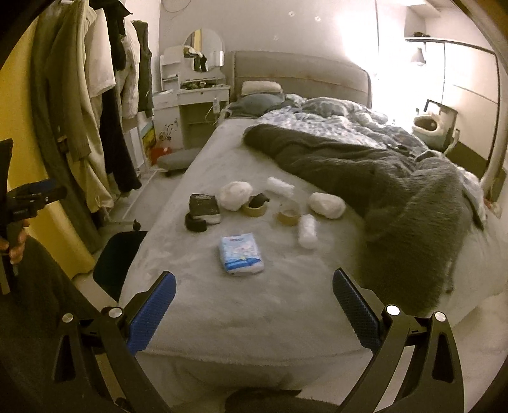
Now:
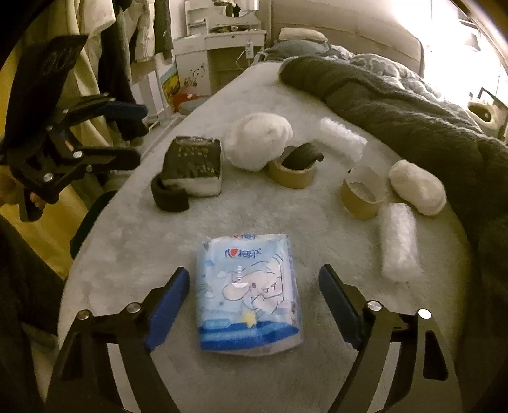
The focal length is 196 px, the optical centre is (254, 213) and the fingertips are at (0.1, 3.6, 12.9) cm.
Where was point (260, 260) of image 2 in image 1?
[243, 241]
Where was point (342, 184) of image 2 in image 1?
[278, 211]
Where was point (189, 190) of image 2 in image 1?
[206, 221]
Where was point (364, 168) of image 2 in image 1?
[290, 201]
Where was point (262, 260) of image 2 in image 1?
[244, 241]
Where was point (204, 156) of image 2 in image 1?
[210, 204]
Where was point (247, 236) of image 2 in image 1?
[236, 235]
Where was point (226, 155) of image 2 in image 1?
[221, 204]
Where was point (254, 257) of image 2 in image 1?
[241, 240]
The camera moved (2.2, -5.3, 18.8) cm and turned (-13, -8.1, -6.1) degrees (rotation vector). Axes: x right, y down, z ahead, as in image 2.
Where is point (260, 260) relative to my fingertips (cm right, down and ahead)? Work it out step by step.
Same point in image 1: (243, 241)
Lens distortion: small
Without the rotation = (243, 241) rotated by (13, 8.1, 6.1) degrees = (270, 196)
Shift in y = 196 - 260 = -64 px
Pixels from centre = 196 - 213 = -17 px
Depth = (focal length * move down - pixels from centre * move ahead) / shift = (196 * (-5.3) - (-17) * 18.8) / (-64) = (-1038.8 - (-319.6)) / (-64) = -719.2 / (-64) = 11.2 cm
Right of the camera = (x - centre x) * depth / focal length = (260 - 254) * 11.2 / 196 = 0.3 cm
Down from the camera = (y - centre y) * depth / focal length = (260 - 213) * 11.2 / 196 = 2.7 cm
Offset = (right, down, depth) - fingertips = (0.3, 2.7, 11.2) - (0.1, 3.6, 12.9) = (0.2, -0.9, -1.7) cm
Would the fingertips close on that exact spot? maybe
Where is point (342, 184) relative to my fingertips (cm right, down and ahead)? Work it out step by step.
Same point in image 1: (278, 211)
Lens distortion: too large to triangulate
Estimated depth ≈ 16.8 cm
Right of the camera ≈ 8.2 cm
Down from the camera ≈ -2.7 cm
Offset = (right, down, depth) - fingertips = (8.2, -2.7, 16.8) - (0.1, 3.6, 12.9) = (8.1, -6.3, 3.9) cm
Would the fingertips close on that exact spot? no
